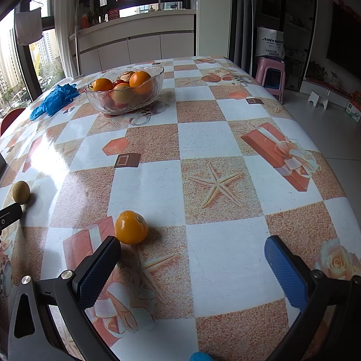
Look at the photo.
Measure the straight-line distance from the small orange tomato-like fruit @ (131, 227) to the spot at pixel (160, 133). 12.1cm
How far into the scene is the small orange tomato-like fruit @ (131, 227), counting from the camera? 10.2cm
Depth estimate for the spot at pixel (160, 133), please. 19.0cm
How much distance separates the camera from the spot at pixel (75, 190)? 14.5cm
How far off is the spot at pixel (163, 282) from whoever took this picture? 9.4cm
